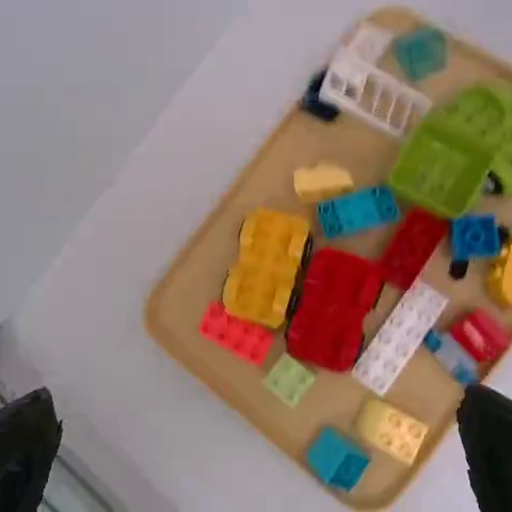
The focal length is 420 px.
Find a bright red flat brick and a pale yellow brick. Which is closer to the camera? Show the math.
Bright red flat brick: pixel (236, 334), depth: about 36.7 cm
Pale yellow brick: pixel (389, 430), depth: about 32.8 cm
Depths: 32.8 < 36.7
Closer: pale yellow brick
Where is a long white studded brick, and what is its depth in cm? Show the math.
Pixel: (400, 336)
Endpoints: (365, 386), (434, 288)
Apparent size = sqrt((434 - 365)^2 + (386 - 288)^2) = 120 px
Actual size: about 10.0 cm
Distance = focal length * actual size / apparent size = 420 * 10.0 / 120 = 35.0 cm
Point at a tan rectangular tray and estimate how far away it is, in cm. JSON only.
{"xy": [208, 268], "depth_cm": 39.1}
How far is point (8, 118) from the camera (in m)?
0.295
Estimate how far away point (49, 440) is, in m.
0.091
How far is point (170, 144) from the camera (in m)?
0.420
